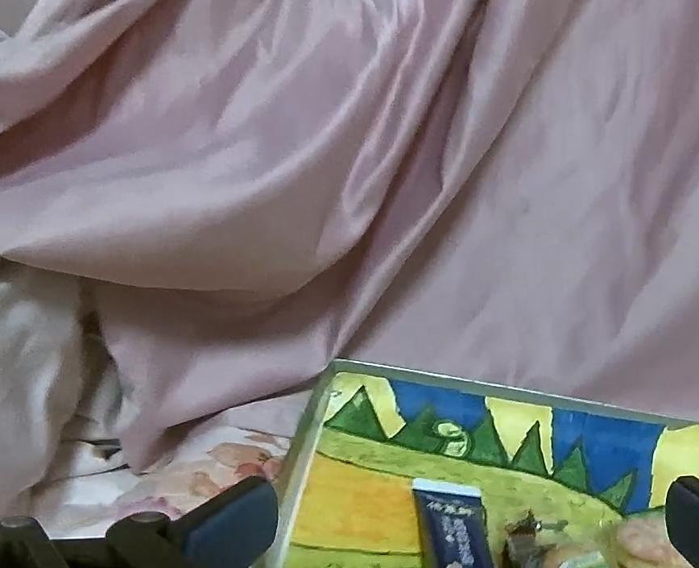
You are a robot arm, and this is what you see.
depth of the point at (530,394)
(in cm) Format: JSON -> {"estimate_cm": 44}
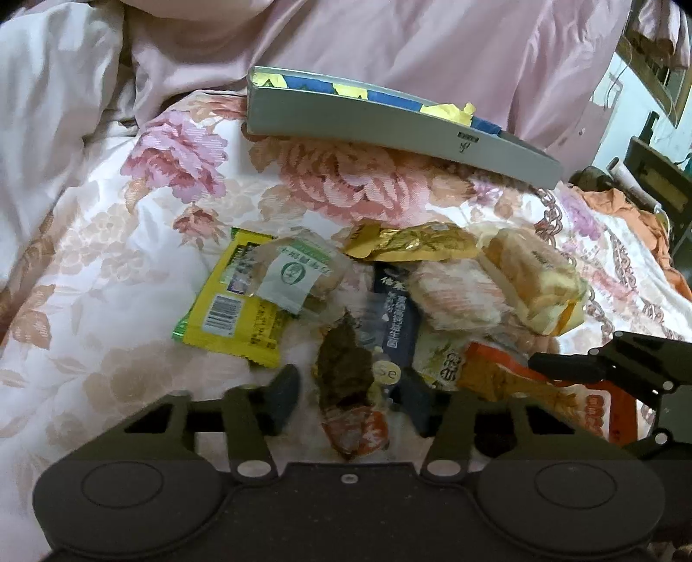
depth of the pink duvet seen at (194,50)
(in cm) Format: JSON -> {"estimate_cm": 29}
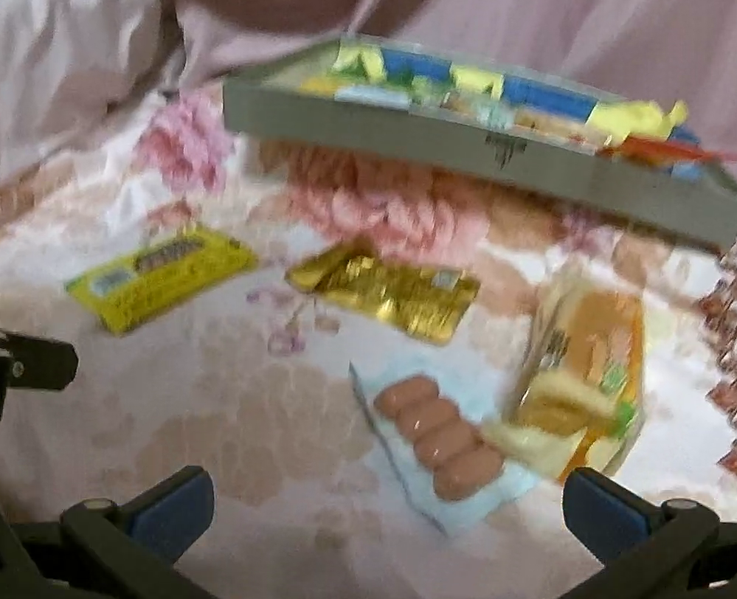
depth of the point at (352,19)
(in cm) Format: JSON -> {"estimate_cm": 55}
